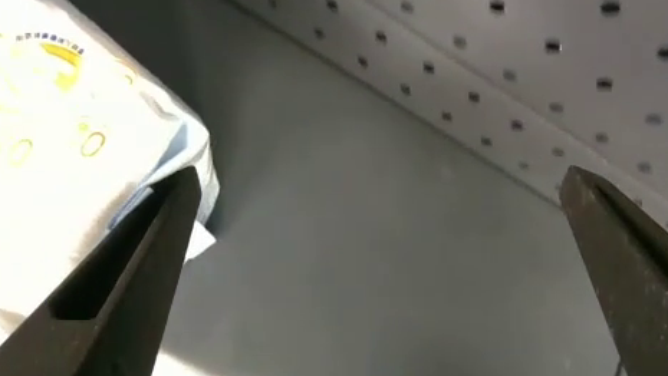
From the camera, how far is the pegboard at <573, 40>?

about 17.5 cm

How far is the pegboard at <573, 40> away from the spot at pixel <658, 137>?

about 6.0 cm

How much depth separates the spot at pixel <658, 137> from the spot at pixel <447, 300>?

about 4.1 cm

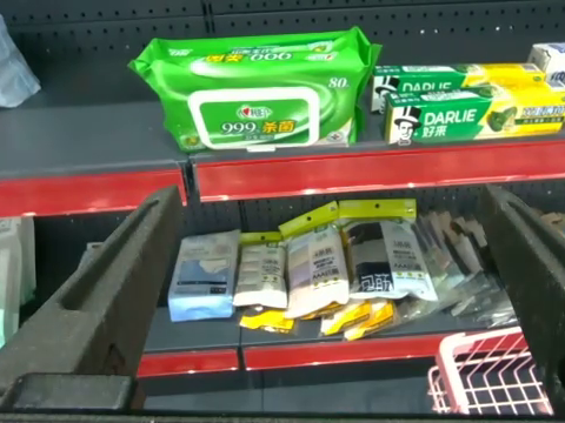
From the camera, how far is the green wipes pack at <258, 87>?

about 33.3 cm

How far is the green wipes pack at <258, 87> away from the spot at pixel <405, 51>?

about 34.7 cm

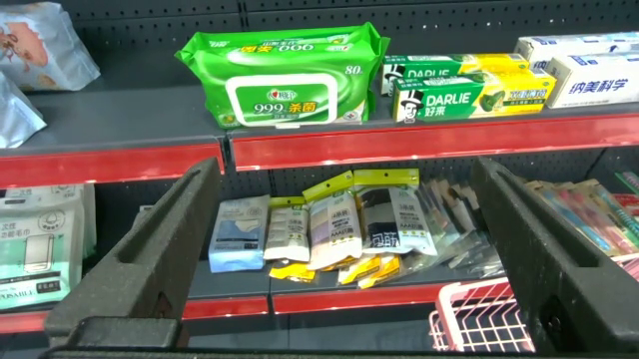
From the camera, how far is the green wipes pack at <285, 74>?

about 33.1 cm

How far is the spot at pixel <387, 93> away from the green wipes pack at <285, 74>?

about 16.9 cm

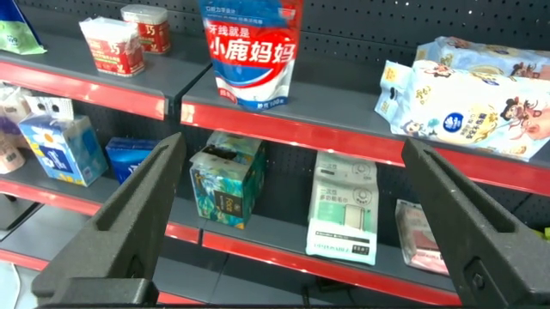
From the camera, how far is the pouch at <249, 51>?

about 43.3 cm

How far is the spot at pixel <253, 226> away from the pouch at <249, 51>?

about 47.2 cm

